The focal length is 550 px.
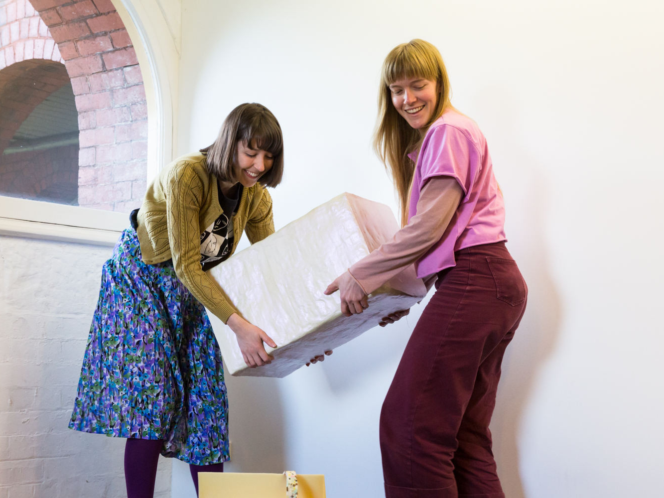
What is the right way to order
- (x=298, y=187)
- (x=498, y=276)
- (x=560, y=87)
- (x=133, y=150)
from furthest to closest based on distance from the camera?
(x=133, y=150) > (x=298, y=187) > (x=560, y=87) > (x=498, y=276)

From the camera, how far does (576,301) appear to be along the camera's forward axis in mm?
1253

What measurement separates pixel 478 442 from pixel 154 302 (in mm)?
949

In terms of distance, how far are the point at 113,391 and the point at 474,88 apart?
129cm

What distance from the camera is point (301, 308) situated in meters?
1.22

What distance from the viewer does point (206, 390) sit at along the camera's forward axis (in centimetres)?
166

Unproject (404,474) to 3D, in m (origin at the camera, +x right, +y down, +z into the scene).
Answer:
(0.14, 0.43, 1.04)

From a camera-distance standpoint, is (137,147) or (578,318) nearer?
(578,318)

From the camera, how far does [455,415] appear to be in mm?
1068

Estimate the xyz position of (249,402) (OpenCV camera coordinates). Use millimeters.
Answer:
(-310, 573, 2032)

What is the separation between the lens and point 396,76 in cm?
120

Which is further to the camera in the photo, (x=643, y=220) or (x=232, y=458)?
(x=232, y=458)

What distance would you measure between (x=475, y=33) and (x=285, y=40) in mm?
792

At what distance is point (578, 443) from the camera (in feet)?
4.02

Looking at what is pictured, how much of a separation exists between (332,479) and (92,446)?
0.89 m

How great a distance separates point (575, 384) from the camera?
1241 mm

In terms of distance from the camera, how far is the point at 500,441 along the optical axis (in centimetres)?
135

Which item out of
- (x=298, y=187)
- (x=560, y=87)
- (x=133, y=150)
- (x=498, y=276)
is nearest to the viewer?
(x=498, y=276)

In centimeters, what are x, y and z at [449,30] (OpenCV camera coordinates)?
(33, -61, 153)

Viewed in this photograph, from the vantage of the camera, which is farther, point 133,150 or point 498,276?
point 133,150

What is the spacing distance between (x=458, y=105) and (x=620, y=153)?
1.45 feet

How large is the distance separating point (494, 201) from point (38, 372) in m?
1.58

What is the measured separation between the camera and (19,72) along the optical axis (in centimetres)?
204
